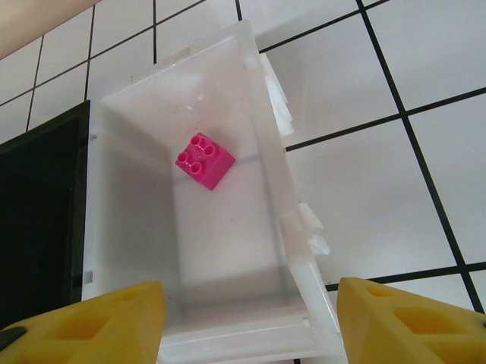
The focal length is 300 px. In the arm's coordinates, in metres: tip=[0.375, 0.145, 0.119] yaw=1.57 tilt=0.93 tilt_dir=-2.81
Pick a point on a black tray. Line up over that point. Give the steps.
Black tray: at (38, 220)
Going straight down, the gripper lands at: (318, 301)
Offset right in the picture ≈ -0.234 m
Offset up in the picture ≈ 0.072 m
Picture right, in the arm's axes = (cos(yaw), sin(yaw)) = (cos(1.57), sin(1.57)) = (0.001, 1.000)
Picture up, in the arm's axes = (-sin(yaw), cos(yaw)) = (-1.000, 0.001)
Move = offset right × picture right + offset up × picture up = -0.234 × (0.001, 1.000) + 0.072 × (-1.000, 0.001) = (-0.072, -0.234) m
New position = tip + move = (0.375, 0.145) + (-0.072, -0.234) = (0.303, -0.089) m
Distance to move = √((-0.072)² + (-0.234)²) = 0.245 m
Lined up before the move (within 0.02 m)? 0.245 ≥ 0.02, so no
